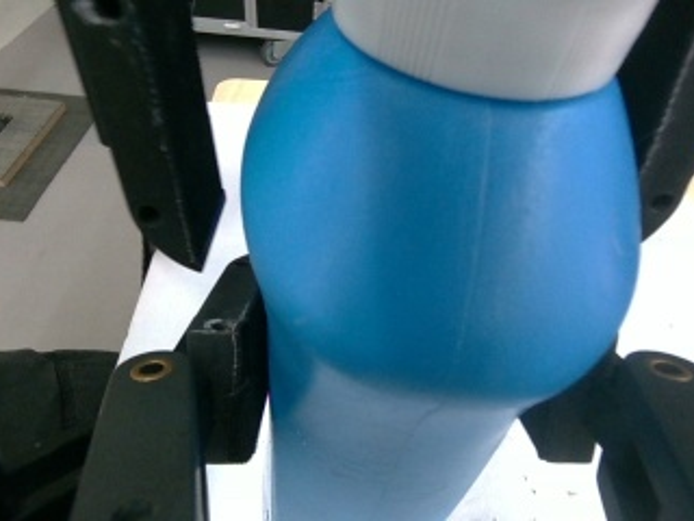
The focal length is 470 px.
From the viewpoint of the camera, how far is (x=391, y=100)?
0.149 feet

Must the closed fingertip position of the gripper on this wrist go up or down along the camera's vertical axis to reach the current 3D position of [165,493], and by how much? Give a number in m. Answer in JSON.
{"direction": "down", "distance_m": 0.017}

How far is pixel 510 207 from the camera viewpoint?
0.151ft

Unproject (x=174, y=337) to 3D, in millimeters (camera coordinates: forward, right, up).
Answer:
(325, -120, -54)

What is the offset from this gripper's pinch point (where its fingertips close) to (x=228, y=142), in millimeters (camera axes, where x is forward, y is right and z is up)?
(364, -126, 127)

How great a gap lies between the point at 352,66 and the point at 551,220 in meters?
0.025

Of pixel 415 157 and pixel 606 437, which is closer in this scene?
pixel 415 157

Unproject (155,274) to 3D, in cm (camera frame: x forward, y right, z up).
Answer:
(36.0, -14.8, -1.1)

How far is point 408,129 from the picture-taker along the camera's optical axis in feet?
0.149

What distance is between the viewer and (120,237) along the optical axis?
49.00 inches

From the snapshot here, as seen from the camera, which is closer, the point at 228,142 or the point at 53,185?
the point at 228,142

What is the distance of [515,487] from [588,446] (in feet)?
0.780

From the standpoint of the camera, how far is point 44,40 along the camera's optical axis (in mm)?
1881

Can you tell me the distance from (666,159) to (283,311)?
5.4 centimetres

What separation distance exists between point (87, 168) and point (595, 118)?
1.604 metres

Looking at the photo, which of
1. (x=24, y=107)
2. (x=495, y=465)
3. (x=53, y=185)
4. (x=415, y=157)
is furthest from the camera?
(x=24, y=107)

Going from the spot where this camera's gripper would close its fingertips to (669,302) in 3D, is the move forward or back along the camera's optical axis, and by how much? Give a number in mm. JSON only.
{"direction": "forward", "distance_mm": 276}

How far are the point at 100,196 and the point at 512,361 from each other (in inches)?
58.56

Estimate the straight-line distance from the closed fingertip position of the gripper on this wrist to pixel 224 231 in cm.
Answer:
30.3

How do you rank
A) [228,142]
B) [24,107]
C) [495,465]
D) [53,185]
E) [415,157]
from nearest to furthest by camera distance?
[415,157]
[495,465]
[228,142]
[53,185]
[24,107]

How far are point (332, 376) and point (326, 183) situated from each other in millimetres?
23

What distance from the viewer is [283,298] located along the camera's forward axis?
0.178ft

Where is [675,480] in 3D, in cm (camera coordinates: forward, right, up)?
(5.2, 3.6, -2.4)

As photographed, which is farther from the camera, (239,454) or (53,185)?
(53,185)

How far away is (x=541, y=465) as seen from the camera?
29.2 centimetres

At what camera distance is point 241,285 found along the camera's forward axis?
9.2 centimetres

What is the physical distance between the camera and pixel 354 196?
48 millimetres
